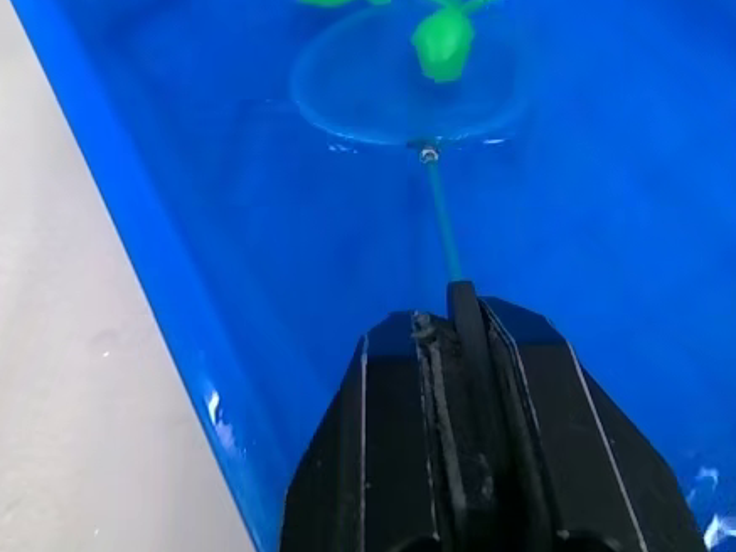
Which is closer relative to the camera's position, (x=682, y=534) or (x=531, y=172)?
(x=682, y=534)

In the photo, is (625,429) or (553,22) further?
(553,22)

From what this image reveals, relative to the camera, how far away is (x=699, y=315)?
150 millimetres

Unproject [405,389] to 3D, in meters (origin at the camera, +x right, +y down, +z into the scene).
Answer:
(0.004, 0.012, 0.069)

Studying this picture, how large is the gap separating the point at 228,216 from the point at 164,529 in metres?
0.087

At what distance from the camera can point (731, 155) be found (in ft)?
0.548

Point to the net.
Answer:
(403, 91)

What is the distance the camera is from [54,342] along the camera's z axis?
21.6 cm

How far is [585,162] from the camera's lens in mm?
172

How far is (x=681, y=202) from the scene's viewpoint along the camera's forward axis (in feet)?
0.536

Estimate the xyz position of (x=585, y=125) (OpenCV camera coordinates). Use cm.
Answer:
(5.9, -4.1, 17.6)

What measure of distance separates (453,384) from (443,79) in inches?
5.32

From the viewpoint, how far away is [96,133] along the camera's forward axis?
143 mm

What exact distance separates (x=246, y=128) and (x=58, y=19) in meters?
0.056

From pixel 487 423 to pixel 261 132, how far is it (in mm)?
148

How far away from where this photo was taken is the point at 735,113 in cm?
17.3

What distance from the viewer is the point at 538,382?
67 mm
